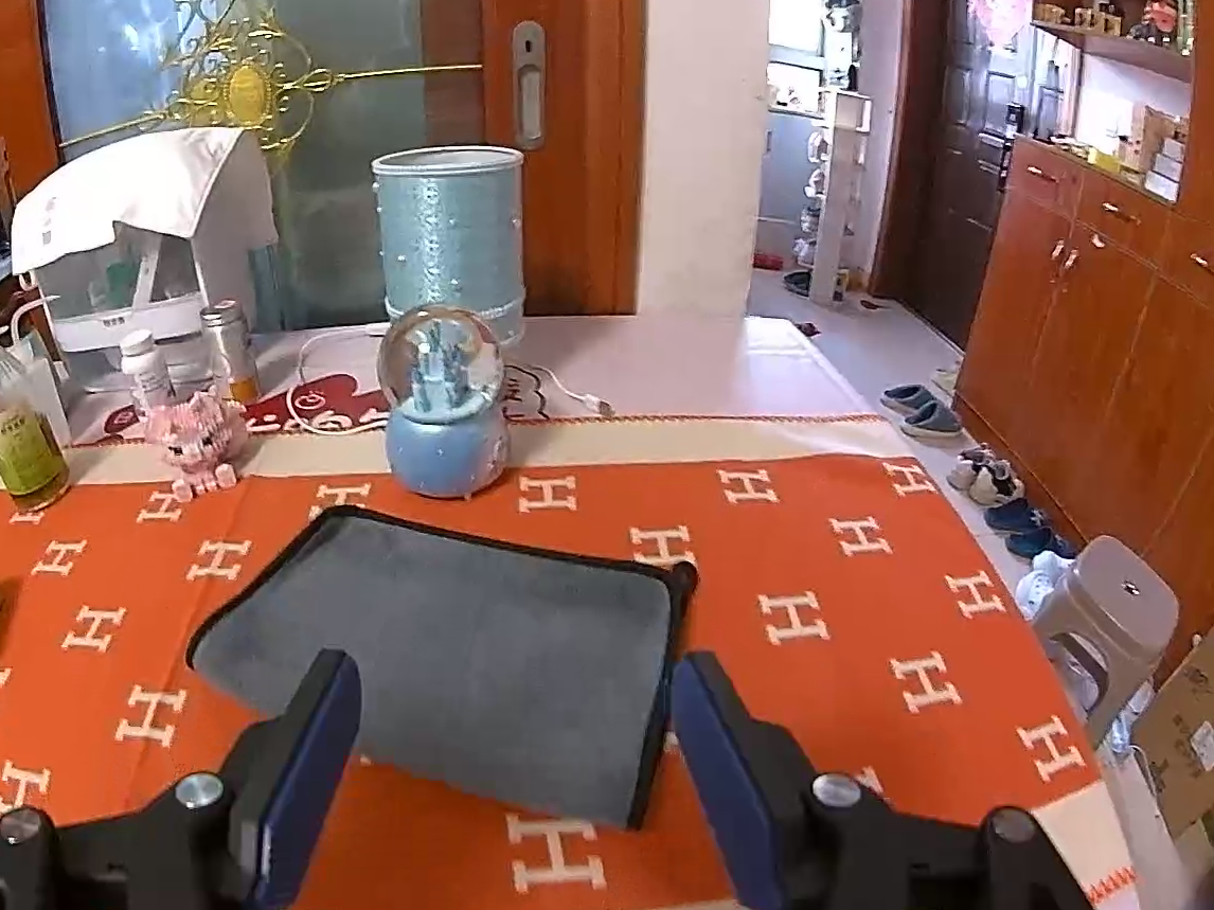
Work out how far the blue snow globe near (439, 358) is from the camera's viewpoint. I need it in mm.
485 mm or so.

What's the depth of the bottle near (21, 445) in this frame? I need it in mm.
Somewhere near 487 mm.

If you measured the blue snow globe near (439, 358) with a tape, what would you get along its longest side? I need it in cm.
I make the blue snow globe near (439, 358) about 15.1 cm.

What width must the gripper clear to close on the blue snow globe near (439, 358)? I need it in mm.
I'd estimate 88 mm.

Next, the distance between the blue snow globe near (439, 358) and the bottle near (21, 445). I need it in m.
Approximately 0.418 m.

